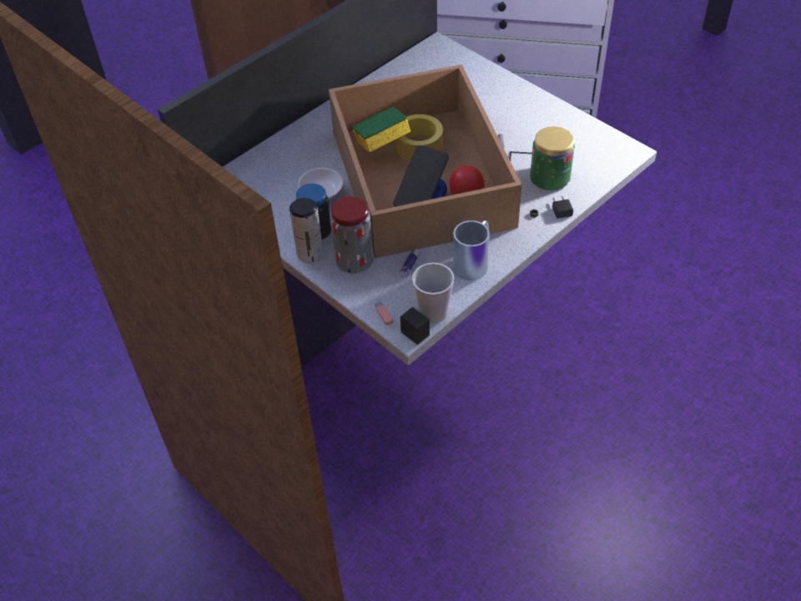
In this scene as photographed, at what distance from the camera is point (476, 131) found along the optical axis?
83.51 inches

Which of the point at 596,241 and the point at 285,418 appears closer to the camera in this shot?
the point at 285,418

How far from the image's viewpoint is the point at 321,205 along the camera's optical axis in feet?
6.31

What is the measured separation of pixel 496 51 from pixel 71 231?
152.8 centimetres

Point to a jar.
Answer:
(551, 158)

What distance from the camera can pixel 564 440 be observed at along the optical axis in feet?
8.78

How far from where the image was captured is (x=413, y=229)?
1921 mm

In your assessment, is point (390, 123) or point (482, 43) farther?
point (482, 43)

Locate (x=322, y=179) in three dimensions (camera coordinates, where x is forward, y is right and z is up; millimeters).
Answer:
(2099, -167, 260)

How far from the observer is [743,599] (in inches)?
93.32

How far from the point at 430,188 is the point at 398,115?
0.646 feet

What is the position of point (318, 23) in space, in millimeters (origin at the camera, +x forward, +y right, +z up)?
(2137, -179, 602)

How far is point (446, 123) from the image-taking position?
7.246 feet

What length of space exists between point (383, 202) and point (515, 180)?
0.972 ft

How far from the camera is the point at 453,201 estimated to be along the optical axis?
189.1 cm

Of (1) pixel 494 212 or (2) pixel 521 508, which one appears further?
(2) pixel 521 508

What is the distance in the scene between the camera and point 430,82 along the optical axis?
84.94 inches

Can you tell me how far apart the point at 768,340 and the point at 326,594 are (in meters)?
1.51
